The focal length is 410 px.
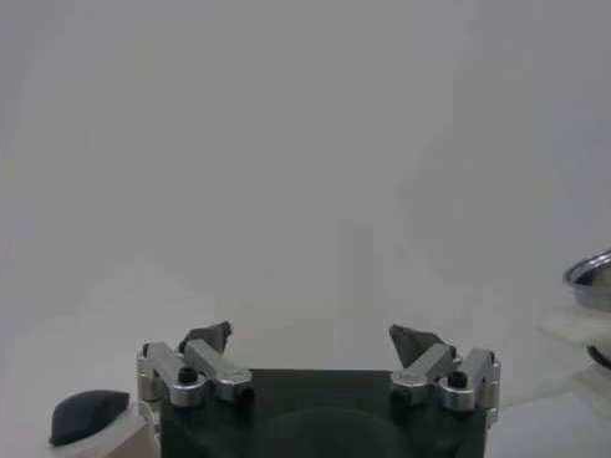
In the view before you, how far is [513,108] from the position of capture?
0.62m

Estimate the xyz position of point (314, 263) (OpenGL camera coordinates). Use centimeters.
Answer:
(1.4, -5.5, -66.5)

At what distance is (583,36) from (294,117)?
1.442 feet

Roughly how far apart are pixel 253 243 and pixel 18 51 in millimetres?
516

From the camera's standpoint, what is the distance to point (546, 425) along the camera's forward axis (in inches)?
22.00

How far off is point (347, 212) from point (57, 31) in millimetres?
566

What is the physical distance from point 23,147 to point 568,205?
2.949 ft

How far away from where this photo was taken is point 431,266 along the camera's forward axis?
0.65 meters

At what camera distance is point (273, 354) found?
68.4 cm

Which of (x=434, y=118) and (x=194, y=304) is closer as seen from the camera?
(x=434, y=118)

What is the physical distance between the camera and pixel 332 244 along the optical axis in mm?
659

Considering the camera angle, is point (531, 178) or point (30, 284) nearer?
point (531, 178)

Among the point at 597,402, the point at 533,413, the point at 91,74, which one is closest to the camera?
the point at 597,402

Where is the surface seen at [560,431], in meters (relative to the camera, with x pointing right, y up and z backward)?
(0.334, -0.264, -0.538)

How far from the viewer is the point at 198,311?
2.275ft

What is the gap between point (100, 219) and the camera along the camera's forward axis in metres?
0.70

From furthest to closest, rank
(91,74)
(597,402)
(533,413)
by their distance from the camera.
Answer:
(91,74)
(533,413)
(597,402)

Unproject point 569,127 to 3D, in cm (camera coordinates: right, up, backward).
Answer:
(39.3, 15.1, -61.5)

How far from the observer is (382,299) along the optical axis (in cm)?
65.8

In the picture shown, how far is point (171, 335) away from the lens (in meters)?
0.70

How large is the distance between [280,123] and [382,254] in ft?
0.86

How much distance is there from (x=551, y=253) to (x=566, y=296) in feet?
0.23
